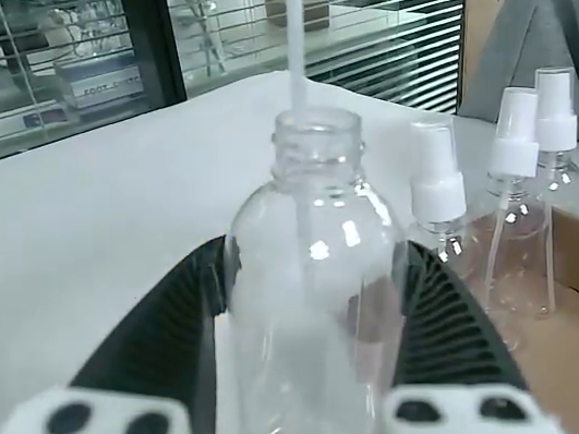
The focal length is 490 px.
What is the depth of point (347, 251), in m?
0.12
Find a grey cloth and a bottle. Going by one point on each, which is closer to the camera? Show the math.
Grey cloth: at (577, 5), depth ≈ 40.8 cm
Bottle: at (315, 248), depth ≈ 11.7 cm
Compare the depths: 11.7 < 40.8
Closer to the camera: bottle
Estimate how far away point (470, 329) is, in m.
0.10
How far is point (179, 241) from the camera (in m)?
0.41
